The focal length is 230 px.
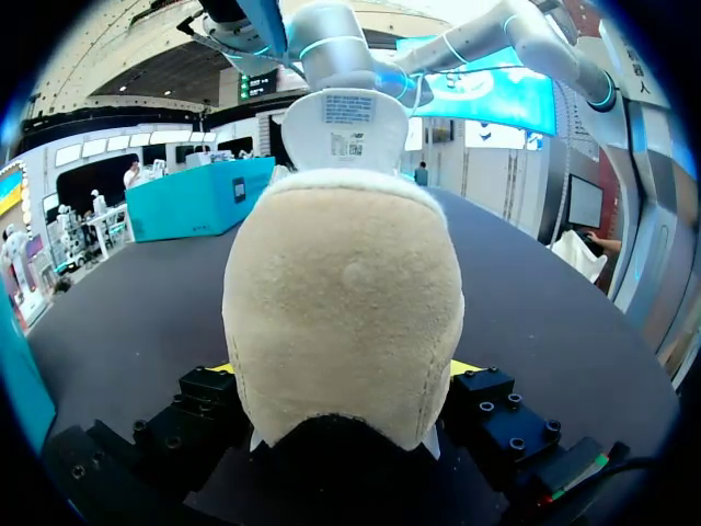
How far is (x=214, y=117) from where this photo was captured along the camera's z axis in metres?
5.38

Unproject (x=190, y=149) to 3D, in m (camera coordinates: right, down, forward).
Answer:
(-5.106, -3.845, 5.475)

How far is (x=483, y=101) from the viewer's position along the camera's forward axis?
0.94m

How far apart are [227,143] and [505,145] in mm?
7106

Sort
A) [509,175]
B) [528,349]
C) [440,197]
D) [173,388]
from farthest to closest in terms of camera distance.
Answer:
1. [509,175]
2. [440,197]
3. [528,349]
4. [173,388]

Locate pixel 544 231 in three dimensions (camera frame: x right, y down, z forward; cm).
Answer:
(157.2, -29.3, 133.7)

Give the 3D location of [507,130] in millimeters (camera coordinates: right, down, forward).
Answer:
(2514, -2166, 2517)

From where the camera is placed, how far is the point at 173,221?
1.238ft

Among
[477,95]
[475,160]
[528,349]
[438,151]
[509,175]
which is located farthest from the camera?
[438,151]

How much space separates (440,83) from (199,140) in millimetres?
7742

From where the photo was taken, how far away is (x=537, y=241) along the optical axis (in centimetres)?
36.4

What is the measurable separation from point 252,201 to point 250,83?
24.367 feet

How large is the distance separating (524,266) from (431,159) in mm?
5996

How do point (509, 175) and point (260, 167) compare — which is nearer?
point (260, 167)

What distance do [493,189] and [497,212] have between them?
442mm

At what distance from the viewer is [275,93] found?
5.12 m

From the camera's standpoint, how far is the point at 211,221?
0.38 meters

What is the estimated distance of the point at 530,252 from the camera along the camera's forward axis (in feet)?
1.02

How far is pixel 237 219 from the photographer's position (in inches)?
17.82

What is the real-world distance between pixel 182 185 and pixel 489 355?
0.52 metres

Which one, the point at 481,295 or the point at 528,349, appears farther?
the point at 481,295

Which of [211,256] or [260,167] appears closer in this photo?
[211,256]

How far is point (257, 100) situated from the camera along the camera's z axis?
515.8 centimetres
